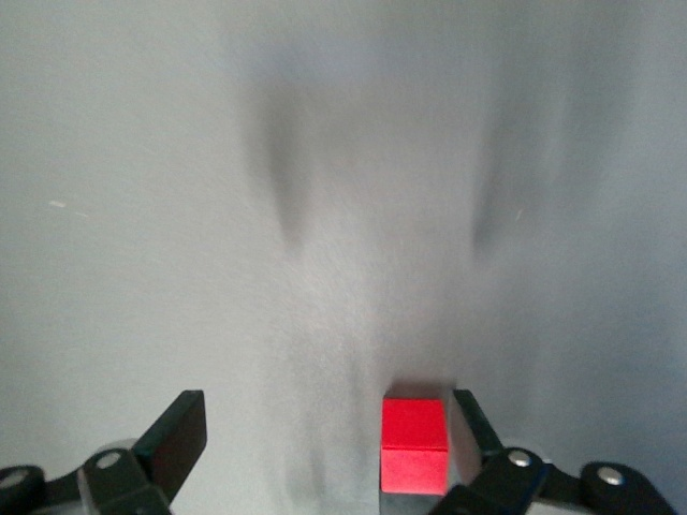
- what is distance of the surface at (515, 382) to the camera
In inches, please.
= 9.1
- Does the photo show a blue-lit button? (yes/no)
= No.
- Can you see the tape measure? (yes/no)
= No.
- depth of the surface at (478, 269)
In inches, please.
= 8.1
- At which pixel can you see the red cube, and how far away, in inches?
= (414, 445), 8.2 in
